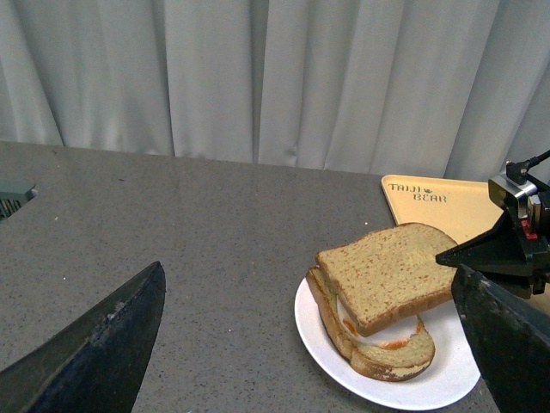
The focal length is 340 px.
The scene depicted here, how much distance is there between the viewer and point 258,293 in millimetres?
433

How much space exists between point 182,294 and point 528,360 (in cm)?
39.7

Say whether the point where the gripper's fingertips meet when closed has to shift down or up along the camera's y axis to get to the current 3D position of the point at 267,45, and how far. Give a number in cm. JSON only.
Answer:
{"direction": "up", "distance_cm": 31.1}

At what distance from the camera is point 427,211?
62.7 cm

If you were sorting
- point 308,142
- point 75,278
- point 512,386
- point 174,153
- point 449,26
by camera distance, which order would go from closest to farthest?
point 512,386 → point 75,278 → point 449,26 → point 308,142 → point 174,153

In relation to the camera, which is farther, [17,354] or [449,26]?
[449,26]

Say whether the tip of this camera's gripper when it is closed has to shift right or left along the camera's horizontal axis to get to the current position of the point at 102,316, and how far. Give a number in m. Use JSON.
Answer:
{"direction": "left", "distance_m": 0.047}

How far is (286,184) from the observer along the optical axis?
69.1 cm

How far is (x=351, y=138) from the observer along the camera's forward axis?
0.693 meters

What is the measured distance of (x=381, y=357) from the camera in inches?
12.86

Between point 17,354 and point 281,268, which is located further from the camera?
point 281,268

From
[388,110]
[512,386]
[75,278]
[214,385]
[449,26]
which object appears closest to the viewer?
[512,386]

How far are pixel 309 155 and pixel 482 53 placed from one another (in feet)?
1.163

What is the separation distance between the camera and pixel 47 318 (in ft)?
1.262

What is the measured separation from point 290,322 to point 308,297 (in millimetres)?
36

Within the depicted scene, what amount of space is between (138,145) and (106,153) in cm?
7.9

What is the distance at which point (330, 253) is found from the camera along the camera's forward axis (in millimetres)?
401

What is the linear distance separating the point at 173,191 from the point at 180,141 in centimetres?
15.5

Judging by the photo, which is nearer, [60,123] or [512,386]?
[512,386]

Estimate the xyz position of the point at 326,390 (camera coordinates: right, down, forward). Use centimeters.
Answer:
(5.1, 17.4, 33.4)

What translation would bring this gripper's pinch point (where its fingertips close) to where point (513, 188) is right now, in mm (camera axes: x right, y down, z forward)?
(195, -39, 190)

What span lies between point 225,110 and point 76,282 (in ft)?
1.381

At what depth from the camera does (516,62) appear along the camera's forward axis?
1.963 feet

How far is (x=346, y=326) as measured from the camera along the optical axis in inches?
13.48

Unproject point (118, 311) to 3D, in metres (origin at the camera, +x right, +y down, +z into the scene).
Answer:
(-0.035, 0.022, 0.075)

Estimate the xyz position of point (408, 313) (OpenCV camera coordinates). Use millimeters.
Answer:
(132, 100, 337)

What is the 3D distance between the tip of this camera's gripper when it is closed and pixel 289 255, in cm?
40.3
